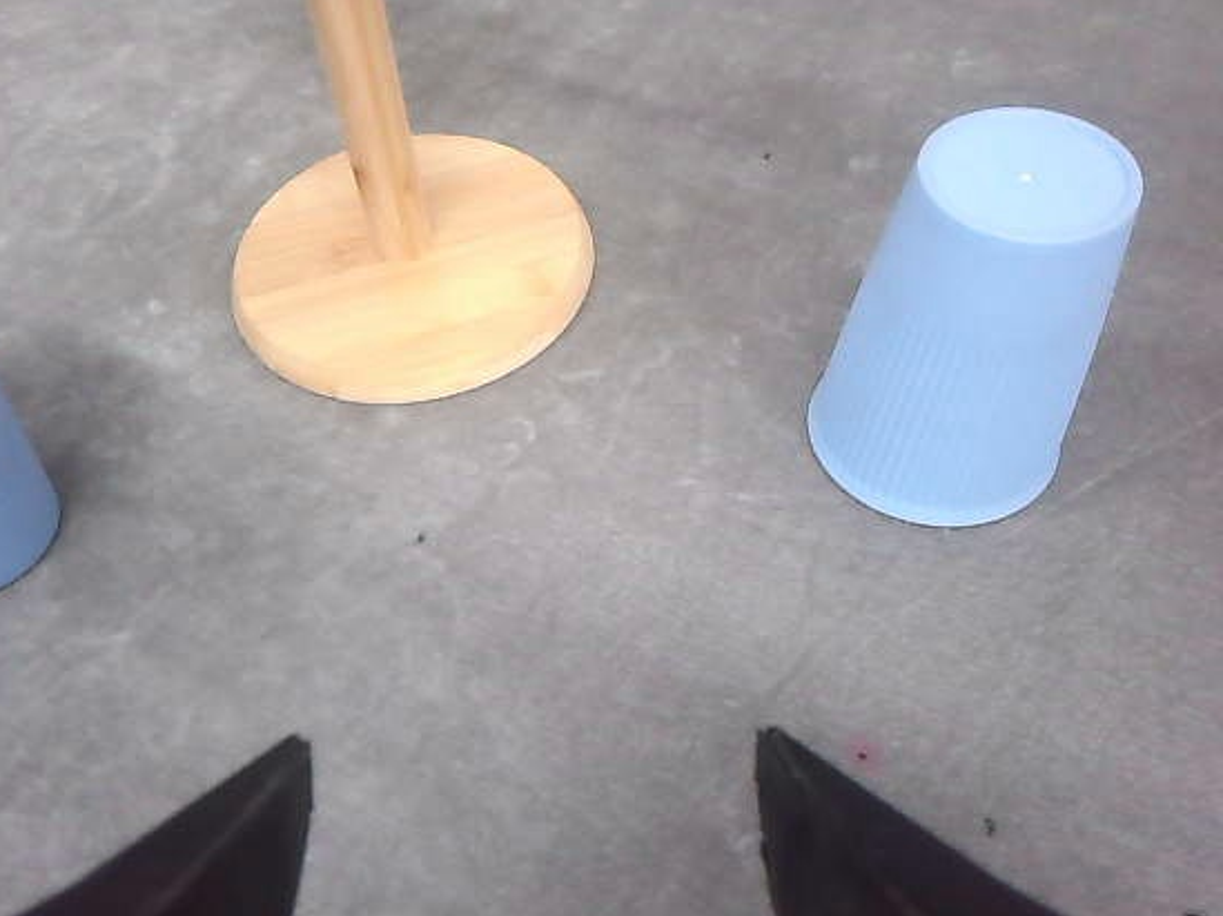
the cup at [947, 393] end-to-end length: 13 centimeters.
